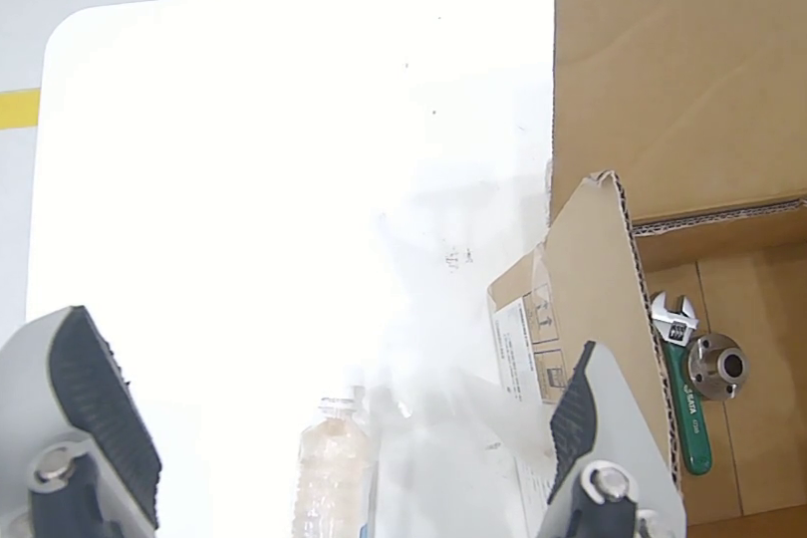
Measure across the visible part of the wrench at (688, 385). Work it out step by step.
Actual size ≈ 13.8 cm
Edge pixels: (672, 312), (708, 470)
Size in the image = sqrt((708 - 672)^2 + (470 - 312)^2) = 162 px
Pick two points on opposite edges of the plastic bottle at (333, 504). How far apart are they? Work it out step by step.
Actual size ≈ 6.1 cm
Edge pixels: (296, 501), (370, 508)
Size in the image = sqrt((370 - 296)^2 + (508 - 501)^2) = 74 px
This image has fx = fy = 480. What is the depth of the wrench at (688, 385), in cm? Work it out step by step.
Depth = focal length * actual size / size in the image = 480 * 13.8 / 162 = 40.9 cm
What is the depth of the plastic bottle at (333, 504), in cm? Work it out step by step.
Depth = focal length * actual size / size in the image = 480 * 6.1 / 74 = 39.6 cm
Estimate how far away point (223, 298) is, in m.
0.440
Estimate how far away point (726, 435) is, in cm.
39.8
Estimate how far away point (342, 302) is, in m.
0.436
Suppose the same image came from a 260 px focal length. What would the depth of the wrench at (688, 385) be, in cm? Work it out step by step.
Depth = focal length * actual size / size in the image = 260 * 13.8 / 162 = 22.1 cm
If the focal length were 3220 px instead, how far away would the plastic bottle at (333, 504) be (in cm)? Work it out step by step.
Depth = focal length * actual size / size in the image = 3220 * 6.1 / 74 = 265.4 cm
